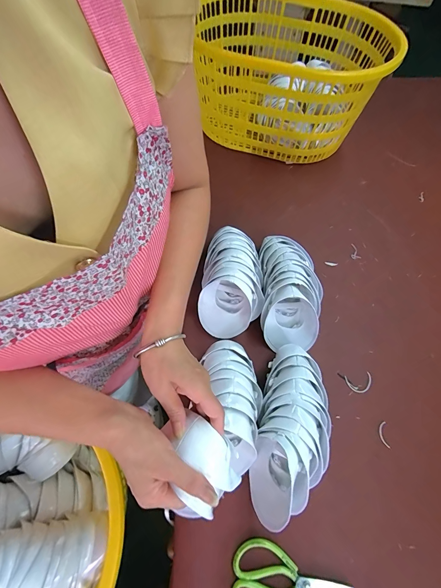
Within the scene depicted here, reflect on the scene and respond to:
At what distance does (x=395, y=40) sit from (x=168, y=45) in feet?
2.991

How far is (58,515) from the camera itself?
0.500 metres

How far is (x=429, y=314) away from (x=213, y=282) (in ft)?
1.915

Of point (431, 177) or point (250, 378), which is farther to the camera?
point (431, 177)

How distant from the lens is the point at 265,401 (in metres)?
0.543

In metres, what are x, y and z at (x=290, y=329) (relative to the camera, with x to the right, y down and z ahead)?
(0.156, 0.080, 0.632)

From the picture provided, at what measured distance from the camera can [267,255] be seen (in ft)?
2.264

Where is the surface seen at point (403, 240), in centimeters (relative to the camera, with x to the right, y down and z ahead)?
(51.4, -15.0, 79.4)

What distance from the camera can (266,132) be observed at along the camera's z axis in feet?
2.876

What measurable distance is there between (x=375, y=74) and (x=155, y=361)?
94.5cm

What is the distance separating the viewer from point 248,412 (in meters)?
0.493

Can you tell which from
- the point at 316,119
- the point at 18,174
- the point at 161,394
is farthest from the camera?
the point at 316,119

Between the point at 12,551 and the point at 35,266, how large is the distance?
50.7 centimetres

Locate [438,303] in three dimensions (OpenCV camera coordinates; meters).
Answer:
(0.555, 0.023, 0.722)

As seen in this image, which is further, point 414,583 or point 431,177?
point 431,177

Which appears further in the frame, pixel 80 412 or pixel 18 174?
pixel 80 412

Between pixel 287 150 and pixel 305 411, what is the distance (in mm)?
786

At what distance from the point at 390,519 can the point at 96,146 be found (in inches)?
27.39

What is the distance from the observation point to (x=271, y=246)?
0.693 metres

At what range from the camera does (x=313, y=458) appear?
0.458 meters

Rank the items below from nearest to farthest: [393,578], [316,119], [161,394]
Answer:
[161,394]
[393,578]
[316,119]

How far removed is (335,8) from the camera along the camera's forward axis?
2.970ft

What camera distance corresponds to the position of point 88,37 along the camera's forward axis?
181 millimetres
